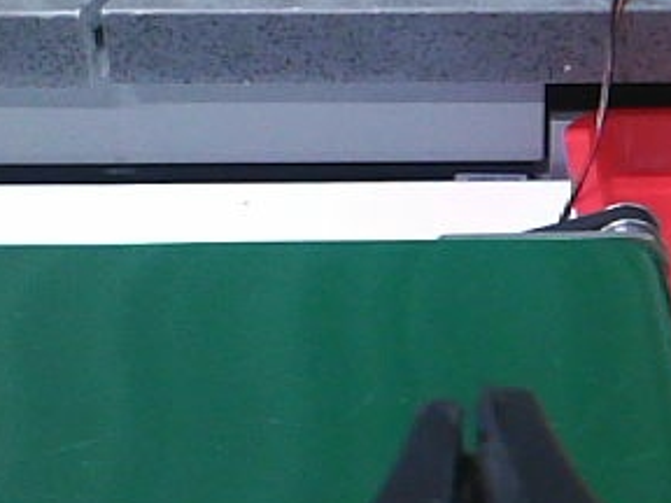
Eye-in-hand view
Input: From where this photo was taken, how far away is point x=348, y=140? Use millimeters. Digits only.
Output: 610
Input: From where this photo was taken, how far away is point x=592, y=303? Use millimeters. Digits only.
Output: 356
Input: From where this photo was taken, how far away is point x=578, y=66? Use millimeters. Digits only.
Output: 552
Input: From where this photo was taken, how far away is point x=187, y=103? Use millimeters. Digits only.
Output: 606
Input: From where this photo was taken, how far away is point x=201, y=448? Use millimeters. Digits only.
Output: 311
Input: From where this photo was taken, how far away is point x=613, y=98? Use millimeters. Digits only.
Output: 575
